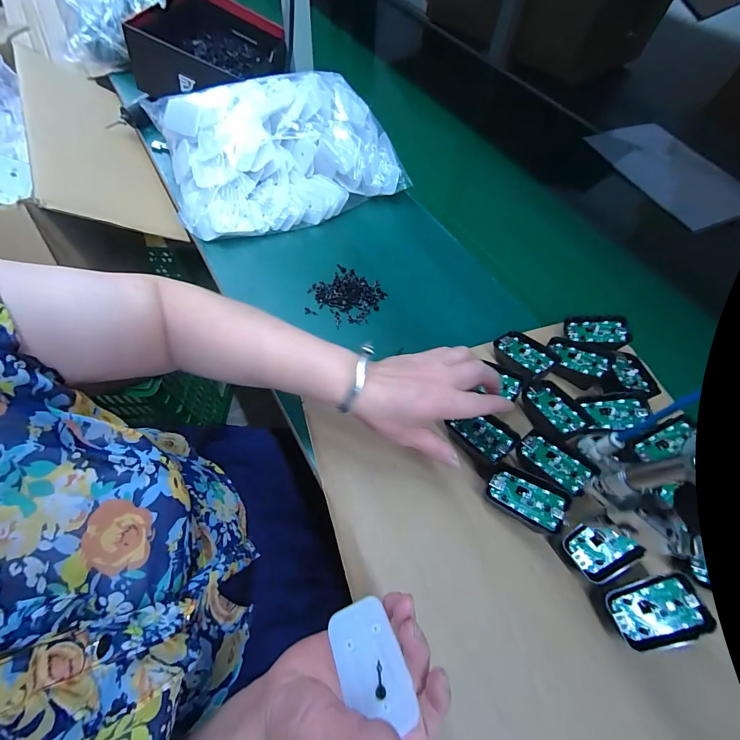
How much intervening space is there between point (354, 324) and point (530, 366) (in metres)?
0.22

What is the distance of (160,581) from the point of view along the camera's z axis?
0.741ft

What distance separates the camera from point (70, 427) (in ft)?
0.68

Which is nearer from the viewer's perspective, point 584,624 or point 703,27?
point 584,624

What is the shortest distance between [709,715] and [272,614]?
0.40 m

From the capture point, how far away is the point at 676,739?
0.854ft

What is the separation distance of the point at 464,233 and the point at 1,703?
62.5 cm

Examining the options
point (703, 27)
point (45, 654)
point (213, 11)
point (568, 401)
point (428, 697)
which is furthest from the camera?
point (703, 27)

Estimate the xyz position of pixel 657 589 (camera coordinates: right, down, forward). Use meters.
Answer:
(0.242, 0.185, 0.287)

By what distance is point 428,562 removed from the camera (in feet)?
1.03

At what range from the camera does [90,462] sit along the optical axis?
0.698 feet

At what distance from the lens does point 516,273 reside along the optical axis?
50.4 cm

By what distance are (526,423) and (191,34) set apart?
2.985ft

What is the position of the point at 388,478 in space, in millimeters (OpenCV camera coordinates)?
(18, 110, 348)

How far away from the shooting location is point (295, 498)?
506 millimetres

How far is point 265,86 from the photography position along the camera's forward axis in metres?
0.53

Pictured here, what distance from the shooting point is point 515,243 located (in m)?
0.54

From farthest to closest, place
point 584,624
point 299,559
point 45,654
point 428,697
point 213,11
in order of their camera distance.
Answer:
point 213,11 → point 299,559 → point 584,624 → point 428,697 → point 45,654

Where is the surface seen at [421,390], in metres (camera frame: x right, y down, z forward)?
(0.041, 0.016, 0.274)

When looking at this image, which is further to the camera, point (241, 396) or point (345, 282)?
point (241, 396)

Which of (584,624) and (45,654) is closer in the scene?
(45,654)

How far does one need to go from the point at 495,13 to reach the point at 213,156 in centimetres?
97.8

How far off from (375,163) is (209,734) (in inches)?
25.54
